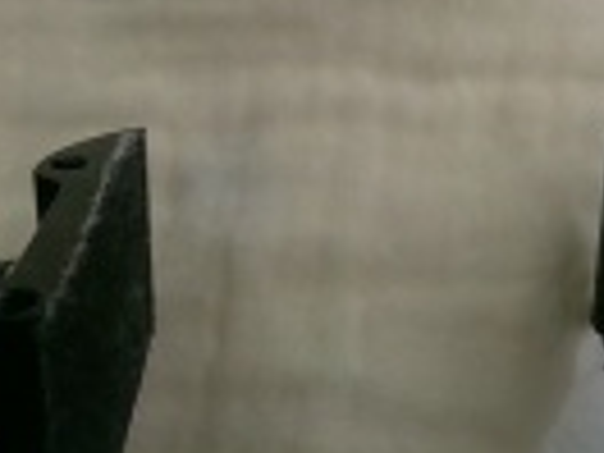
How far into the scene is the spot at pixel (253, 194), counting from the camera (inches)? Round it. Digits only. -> 5
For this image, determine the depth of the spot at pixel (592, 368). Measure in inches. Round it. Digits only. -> 4
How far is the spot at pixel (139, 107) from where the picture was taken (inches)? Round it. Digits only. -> 6
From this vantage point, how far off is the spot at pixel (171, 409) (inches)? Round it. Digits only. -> 4
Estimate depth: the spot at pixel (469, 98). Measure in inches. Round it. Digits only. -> 5
